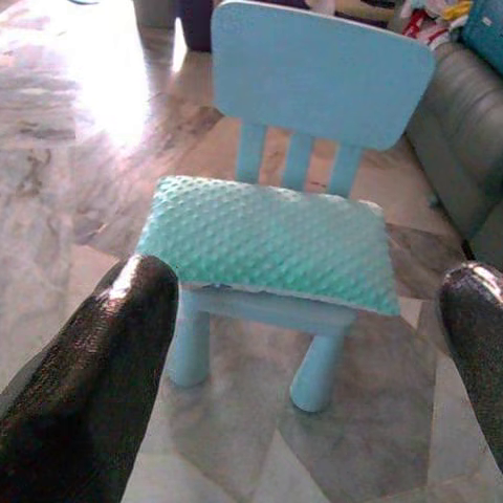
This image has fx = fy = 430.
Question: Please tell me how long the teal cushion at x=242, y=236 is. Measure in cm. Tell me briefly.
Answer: The overall length of the teal cushion at x=242, y=236 works out to 40 cm.

